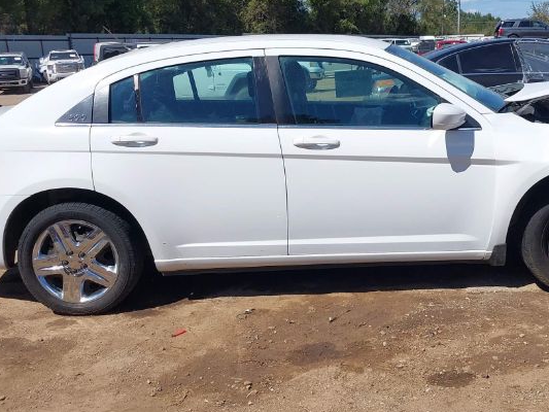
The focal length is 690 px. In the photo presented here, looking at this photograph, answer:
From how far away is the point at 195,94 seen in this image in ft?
14.8

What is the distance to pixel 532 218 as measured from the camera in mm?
4339

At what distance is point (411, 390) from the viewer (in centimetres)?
346

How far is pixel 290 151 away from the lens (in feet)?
14.1

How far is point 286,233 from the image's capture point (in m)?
4.42

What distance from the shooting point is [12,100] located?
1091 inches

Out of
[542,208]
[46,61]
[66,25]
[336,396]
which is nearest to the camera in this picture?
[336,396]

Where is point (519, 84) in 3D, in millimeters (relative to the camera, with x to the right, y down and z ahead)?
(2058, -1017, 5674)

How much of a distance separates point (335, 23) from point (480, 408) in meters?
67.0

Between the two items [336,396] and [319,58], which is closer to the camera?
[336,396]

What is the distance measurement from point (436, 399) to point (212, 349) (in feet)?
4.53

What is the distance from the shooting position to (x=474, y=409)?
128 inches

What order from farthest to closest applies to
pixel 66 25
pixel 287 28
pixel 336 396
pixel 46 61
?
pixel 287 28 > pixel 66 25 > pixel 46 61 > pixel 336 396

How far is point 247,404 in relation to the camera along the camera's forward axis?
11.4 feet

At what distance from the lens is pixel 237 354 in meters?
4.01

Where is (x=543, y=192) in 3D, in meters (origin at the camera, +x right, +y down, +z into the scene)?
(1.73, -0.09, 4.35)

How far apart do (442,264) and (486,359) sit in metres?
1.50

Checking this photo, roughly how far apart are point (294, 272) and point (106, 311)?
141cm

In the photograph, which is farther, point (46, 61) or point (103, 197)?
point (46, 61)

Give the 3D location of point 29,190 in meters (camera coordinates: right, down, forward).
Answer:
(-1.55, -0.10, 4.52)

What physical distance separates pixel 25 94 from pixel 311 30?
124 feet

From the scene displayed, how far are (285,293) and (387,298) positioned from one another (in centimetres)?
73

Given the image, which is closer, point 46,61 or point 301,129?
point 301,129
